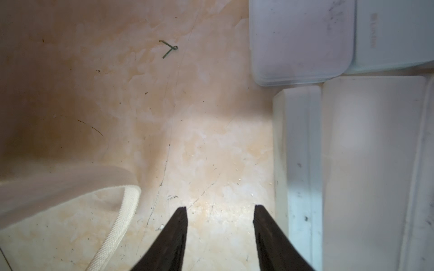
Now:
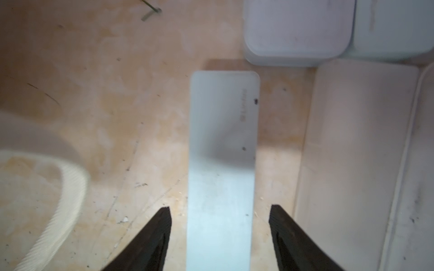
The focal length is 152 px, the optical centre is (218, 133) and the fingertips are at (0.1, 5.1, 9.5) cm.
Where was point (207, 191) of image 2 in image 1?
[228, 200]
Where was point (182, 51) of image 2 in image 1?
[198, 80]
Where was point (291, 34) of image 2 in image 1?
[294, 60]
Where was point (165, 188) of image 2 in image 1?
[193, 199]
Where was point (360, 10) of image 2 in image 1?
[360, 30]
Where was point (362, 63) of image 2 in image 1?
[365, 78]
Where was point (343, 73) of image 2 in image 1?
[348, 89]
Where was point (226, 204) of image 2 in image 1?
[242, 210]
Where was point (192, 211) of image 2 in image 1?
[216, 218]
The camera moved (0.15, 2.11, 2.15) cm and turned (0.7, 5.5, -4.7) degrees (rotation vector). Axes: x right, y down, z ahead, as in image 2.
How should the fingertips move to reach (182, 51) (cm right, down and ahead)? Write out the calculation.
Match in image 1: (198, 80)
Lens distortion: small
With the camera's turn undone = (198, 80) rotated by (-0.7, -5.5, 4.7) degrees = (187, 79)
Parallax in y = 79 - 51 = 28 px
Pixels from centre = 79 - 133 = -54 px
Depth = (focal length · move down - pixels from centre · move ahead) / parallax = (152 · 2.11 - (-54) · 2.15) / 28 = (320.72 - (-116.1)) / 28 = 436.82 / 28 = 15.6 cm
Right of the camera ≈ -3.7 cm
Down from the camera ≈ -7.9 cm
Offset = (right, down, depth) - fingertips = (-3.7, -7.9, 15.6) - (0.1, 5.1, 9.5) = (-3.8, -13.0, 6.1) cm
Between the fingers? no
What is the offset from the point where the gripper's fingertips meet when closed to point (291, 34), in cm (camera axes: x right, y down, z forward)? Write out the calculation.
Match in image 1: (294, 60)
Lens distortion: small
With the camera's turn undone = (294, 60) rotated by (-0.7, -5.5, 4.7) degrees = (281, 71)
Parallax in y = 71 - 34 = 37 px
Pixels from centre = 71 - 133 = -62 px
Depth = (focal length · move down - pixels from centre · move ahead) / parallax = (152 · 2.11 - (-62) · 2.15) / 37 = (320.72 - (-133.3)) / 37 = 454.02 / 37 = 12.3 cm
Right of the camera ≈ 5.9 cm
Down from the camera ≈ -7.5 cm
Offset = (right, down, depth) - fingertips = (5.9, -7.5, 12.3) - (0.1, 5.1, 9.5) = (5.8, -12.6, 2.8) cm
Between the fingers? no
